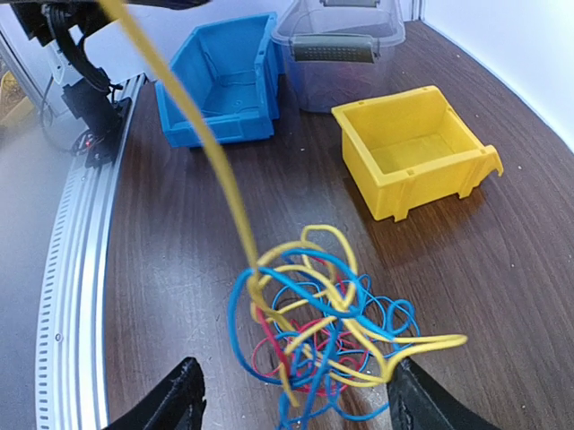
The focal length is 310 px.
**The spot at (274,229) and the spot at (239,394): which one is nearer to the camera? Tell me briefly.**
The spot at (239,394) is closer to the camera.

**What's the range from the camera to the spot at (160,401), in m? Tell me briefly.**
Looks like 0.064 m.

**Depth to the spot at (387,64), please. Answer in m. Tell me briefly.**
It's roughly 0.340 m from the lens.

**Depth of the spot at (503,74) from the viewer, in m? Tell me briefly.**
The spot at (503,74) sits about 0.459 m away.

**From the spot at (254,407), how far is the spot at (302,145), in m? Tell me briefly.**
Around 0.318 m.

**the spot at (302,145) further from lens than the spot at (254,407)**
Yes

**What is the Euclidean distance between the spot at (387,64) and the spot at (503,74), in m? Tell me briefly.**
That's roughly 0.335 m.

